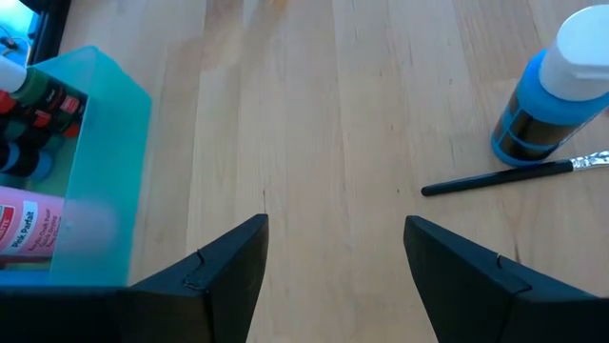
| remaining fingertip advance to the blue paint bottle at (x=559, y=99) (cm) | 3.0 |
| the blue paint bottle at (x=559, y=99) vertical misalignment, end effector frame (cm; use signs: + is up) | +4.2 |
| the blue paint bottle at (x=559, y=99) lateral offset relative to the gripper (cm; positive means right) | +9.2 |
